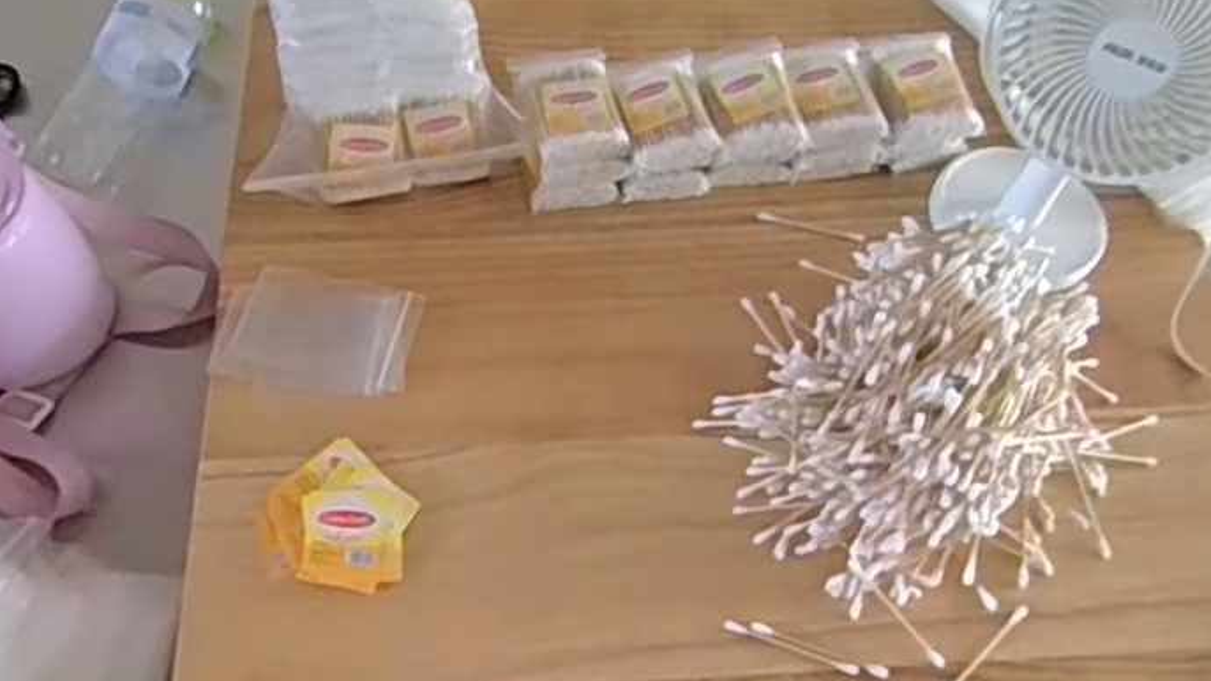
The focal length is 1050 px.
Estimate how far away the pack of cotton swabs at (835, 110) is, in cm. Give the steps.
Opposite edges: (833, 39), (833, 178)
Real size ≈ 9.5 cm
Size in pixels = 178 − 39 = 139 px
Depth = focal length × real size ÷ size in pixels = 1050 × 9.5 ÷ 139 = 71.8 cm
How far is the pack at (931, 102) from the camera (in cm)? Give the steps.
Opposite edges: (907, 34), (931, 165)
Real size ≈ 9.2 cm
Size in pixels = √((931 − 907)² + (165 − 34)²) = 133 px
Depth = focal length × real size ÷ size in pixels = 1050 × 9.2 ÷ 133 = 72.6 cm
